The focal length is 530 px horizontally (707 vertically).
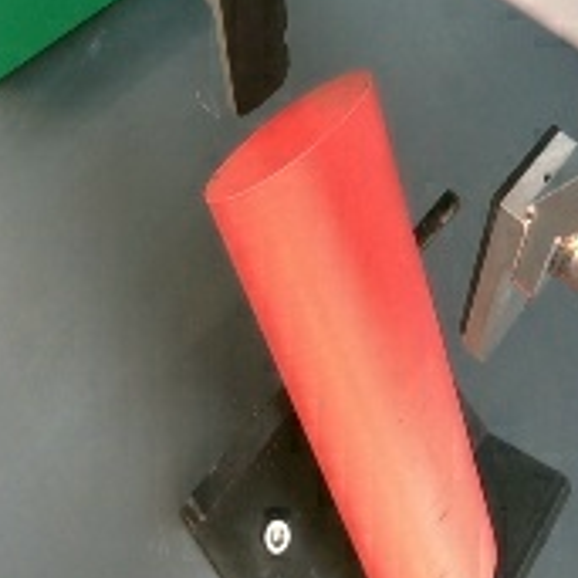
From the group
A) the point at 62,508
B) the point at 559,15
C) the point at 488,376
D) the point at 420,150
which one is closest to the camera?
the point at 559,15

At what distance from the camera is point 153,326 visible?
0.227 m

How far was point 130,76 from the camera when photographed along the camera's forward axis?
0.253m

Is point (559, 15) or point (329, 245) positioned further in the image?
point (329, 245)

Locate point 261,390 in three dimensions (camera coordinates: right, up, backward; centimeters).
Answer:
(-1.1, -3.3, -23.1)

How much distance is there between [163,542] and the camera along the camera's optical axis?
0.208 meters

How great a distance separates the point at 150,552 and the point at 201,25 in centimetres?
18.6

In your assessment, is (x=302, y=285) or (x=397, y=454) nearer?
(x=302, y=285)

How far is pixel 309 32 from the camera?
0.283 meters

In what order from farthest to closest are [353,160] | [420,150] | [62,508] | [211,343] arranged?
[420,150]
[211,343]
[62,508]
[353,160]

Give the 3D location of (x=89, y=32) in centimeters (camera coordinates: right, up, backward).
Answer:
(-9.3, 9.0, -25.4)

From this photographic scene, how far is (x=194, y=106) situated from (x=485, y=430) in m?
0.181

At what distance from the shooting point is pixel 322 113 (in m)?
0.136

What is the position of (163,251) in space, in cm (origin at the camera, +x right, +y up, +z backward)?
(-5.4, 1.2, -23.6)

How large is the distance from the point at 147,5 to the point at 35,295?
0.393 ft

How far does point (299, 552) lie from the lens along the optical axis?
0.689 ft

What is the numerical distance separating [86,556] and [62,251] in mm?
92

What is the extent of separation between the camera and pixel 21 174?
0.231 meters

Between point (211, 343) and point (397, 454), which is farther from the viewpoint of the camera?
point (211, 343)

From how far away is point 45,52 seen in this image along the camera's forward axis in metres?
0.247

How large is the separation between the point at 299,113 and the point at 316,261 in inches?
1.37

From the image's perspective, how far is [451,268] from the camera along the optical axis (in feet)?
0.878

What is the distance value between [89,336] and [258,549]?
9.3 centimetres
